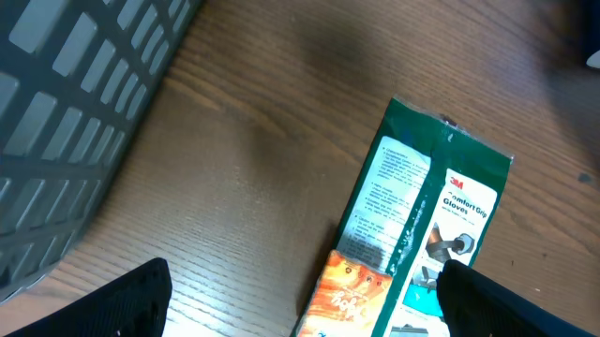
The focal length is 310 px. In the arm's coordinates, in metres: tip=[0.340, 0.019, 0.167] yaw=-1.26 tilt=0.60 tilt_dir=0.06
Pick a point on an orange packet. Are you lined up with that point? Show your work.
Orange packet: at (351, 291)
Where the gripper would land, going straight down: (265, 231)
Gap right in the picture ~ 0.064 m
Gap up in the picture ~ -0.042 m
Picture right, in the arm's axes = (cos(yaw), sin(yaw)) = (cos(-1.26), sin(-1.26)) = (0.306, -0.952)
Picture up, in the arm's axes = (-sin(yaw), cos(yaw)) = (0.952, 0.306)
Move = gap right * picture right + gap up * picture up = 0.064 * (0.306, -0.952) + (-0.042) * (0.952, 0.306) = (-0.020, -0.074) m
Target = tip + move = (0.340, 0.019) + (-0.020, -0.074) = (0.320, -0.055) m
Length of the move = sqrt((-0.020)**2 + (-0.074)**2) = 0.077 m
Lined up (within 0.02 m)? 0.077 >= 0.02, so no
